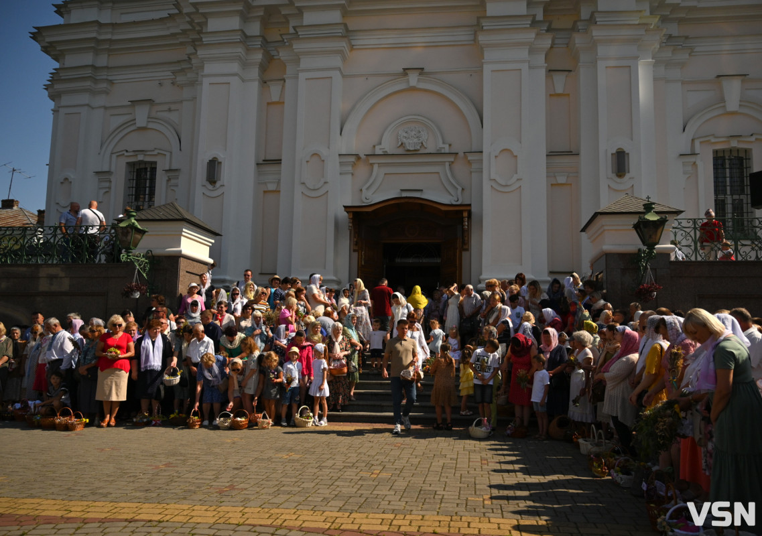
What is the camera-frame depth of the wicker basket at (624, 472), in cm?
677.7
